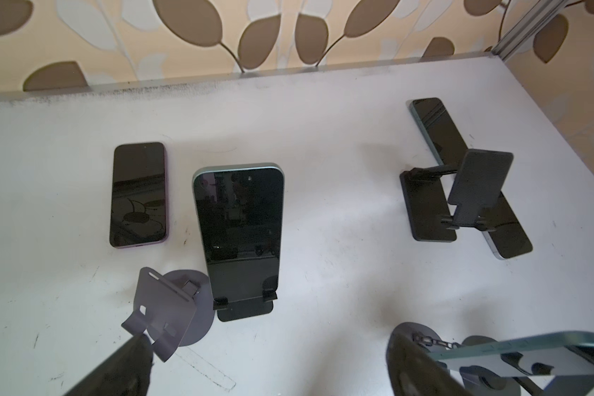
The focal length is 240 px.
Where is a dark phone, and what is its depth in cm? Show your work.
Location: (138, 189)
Edge pixels: (138, 143), (138, 245)
Size in pixels = 245 - 143 = 102 px
Actual size ≈ 14.5 cm
Distance from the camera = focal length × actual size / size in pixels = 240 × 14.5 / 102 = 34.1 cm
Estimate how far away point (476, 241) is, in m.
0.380
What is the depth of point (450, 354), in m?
0.227
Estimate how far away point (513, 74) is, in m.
0.611
